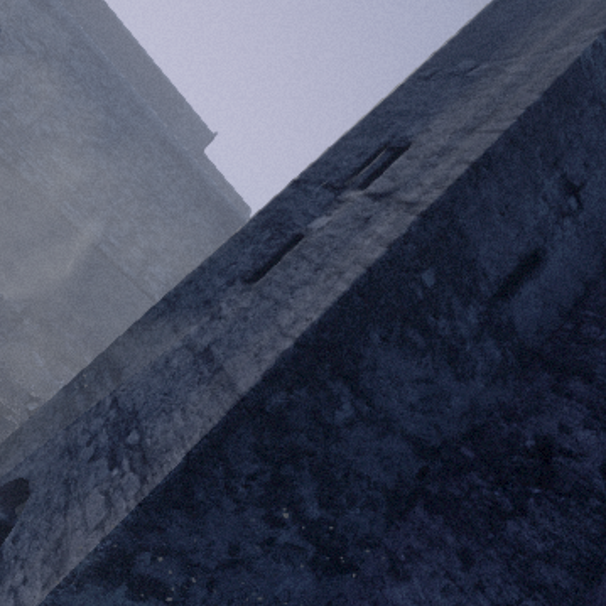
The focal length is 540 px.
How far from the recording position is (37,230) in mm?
22233

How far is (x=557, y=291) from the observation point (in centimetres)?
592

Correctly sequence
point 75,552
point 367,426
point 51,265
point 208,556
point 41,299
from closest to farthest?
point 75,552
point 208,556
point 367,426
point 41,299
point 51,265

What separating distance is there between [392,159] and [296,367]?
2906 millimetres

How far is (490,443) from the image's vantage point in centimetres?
564

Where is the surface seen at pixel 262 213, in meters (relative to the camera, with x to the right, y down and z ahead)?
(-0.51, -1.24, 7.59)

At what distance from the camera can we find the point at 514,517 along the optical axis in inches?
193

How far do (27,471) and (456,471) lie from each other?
455 cm

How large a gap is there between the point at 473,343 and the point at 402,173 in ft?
6.56

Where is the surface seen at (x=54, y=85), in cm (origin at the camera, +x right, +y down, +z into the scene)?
(-1021, -918, 2412)

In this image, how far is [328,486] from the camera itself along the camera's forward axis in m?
5.20

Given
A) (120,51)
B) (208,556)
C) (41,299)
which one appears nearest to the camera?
(208,556)

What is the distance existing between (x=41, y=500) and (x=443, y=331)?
13.7 ft

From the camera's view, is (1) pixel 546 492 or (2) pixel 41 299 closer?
(1) pixel 546 492

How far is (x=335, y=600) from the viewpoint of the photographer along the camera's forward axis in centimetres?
557

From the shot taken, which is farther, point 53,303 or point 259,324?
point 53,303

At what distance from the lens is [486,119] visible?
215 inches

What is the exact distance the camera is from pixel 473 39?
7521 mm

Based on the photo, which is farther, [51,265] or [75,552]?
[51,265]

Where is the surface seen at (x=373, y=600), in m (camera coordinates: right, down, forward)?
(0.72, 2.91, 5.29)

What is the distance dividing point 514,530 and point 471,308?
7.07 feet

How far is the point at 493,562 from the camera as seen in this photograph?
475cm

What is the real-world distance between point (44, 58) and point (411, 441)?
82.4ft
